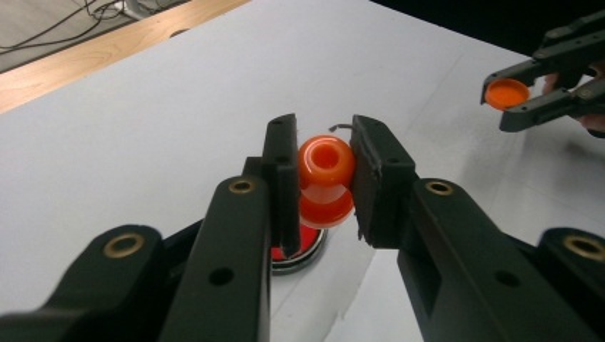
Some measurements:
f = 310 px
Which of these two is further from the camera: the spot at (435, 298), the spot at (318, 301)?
The spot at (318, 301)
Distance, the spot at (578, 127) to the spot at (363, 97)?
0.236 m
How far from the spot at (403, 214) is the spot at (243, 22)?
0.407 m
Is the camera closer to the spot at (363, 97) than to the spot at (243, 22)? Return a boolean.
True
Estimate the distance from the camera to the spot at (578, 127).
0.332 m
